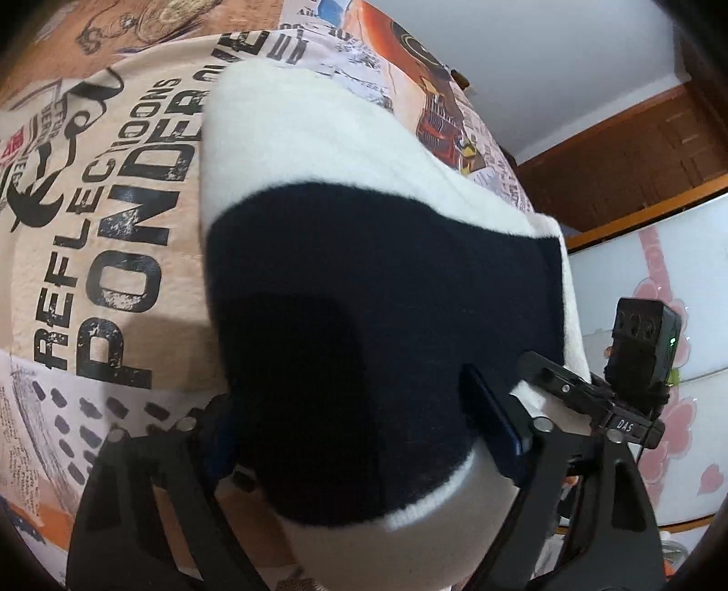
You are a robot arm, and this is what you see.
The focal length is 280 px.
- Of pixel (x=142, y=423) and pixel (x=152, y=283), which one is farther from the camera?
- pixel (x=152, y=283)
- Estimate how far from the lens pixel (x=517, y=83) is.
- 114.3 centimetres
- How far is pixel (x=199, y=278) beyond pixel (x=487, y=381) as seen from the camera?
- 2.0 centimetres
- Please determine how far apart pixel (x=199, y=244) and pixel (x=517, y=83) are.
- 190.6 centimetres
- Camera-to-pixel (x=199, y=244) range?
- 11.2 centimetres
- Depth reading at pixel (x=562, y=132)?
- 148.3 centimetres
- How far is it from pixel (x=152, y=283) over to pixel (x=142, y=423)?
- 6.0 centimetres
